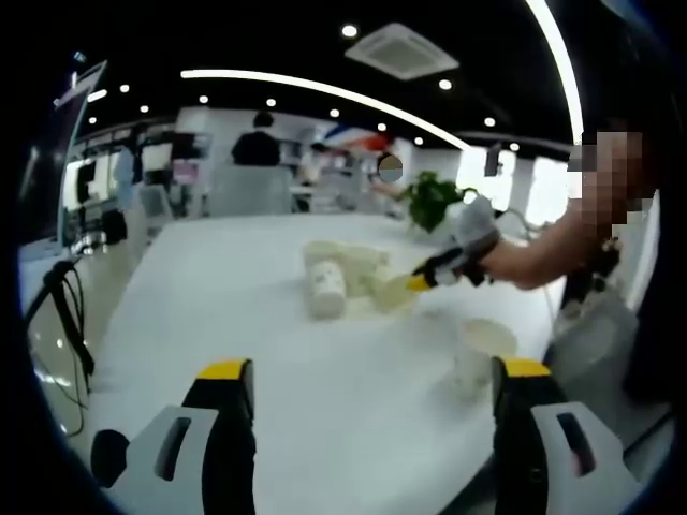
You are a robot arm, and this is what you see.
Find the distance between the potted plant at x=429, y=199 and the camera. About 83.1 centimeters
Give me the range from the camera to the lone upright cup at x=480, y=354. About 19.7 centimeters
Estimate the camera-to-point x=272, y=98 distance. About 357.2 centimeters
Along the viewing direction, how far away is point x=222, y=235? About 67.7 centimeters
